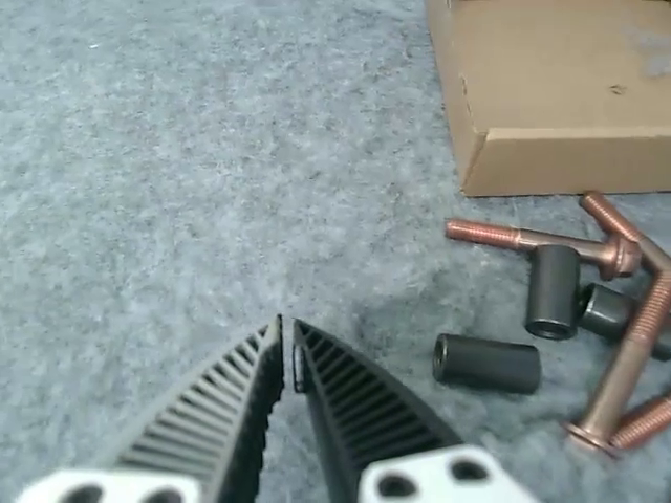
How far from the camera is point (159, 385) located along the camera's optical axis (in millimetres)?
172

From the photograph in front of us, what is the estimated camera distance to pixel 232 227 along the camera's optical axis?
0.642 ft

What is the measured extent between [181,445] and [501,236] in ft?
0.470

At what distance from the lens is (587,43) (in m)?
0.235

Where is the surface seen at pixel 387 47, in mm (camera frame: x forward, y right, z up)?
(238, 30, 101)

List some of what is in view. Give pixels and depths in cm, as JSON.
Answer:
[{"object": "dark sleeve", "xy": [486, 364], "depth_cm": 15.7}]

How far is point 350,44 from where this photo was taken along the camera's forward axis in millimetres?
239

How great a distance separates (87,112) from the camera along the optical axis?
0.220 m

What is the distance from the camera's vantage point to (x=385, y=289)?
187 millimetres

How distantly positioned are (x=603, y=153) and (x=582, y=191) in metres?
0.023

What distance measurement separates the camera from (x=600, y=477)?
154 millimetres

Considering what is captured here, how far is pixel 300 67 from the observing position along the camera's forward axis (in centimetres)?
23.2

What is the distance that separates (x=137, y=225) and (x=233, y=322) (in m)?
0.059

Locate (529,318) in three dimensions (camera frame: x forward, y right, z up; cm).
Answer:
(17.1, 7.3, -2.5)

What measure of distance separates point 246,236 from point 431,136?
9.5 cm
